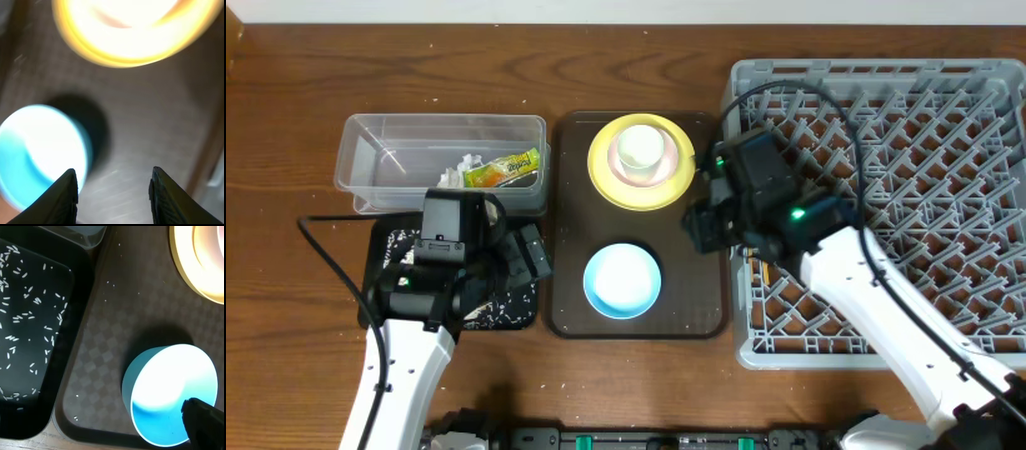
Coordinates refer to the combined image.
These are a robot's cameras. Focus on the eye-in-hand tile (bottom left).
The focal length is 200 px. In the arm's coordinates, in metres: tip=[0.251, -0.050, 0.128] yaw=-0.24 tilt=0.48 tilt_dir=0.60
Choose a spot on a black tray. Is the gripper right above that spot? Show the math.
Black tray: at (69, 306)
Going straight down, the gripper lands at: (47, 356)
Error right in the image ≈ 0.024 m
Error up in the image ≈ 0.055 m
Image right, in the arm's axes = (cos(yaw), sin(yaw)) = (cos(-0.24), sin(-0.24)) = (0.971, -0.238)
Image up, in the arm's axes = (-sin(yaw), cos(yaw)) = (0.238, 0.971)
Move = error right × image right + error up × image up = 0.024 × (0.971, -0.238) + 0.055 × (0.238, 0.971) = (0.036, 0.048) m
New position = tip + move = (0.251, -0.050) + (0.036, 0.048) = (0.287, -0.002) m
Distance to move = √(0.036² + 0.048²) = 0.060 m
Lined up (within 0.02 m)? 0.060 ≥ 0.02, so no
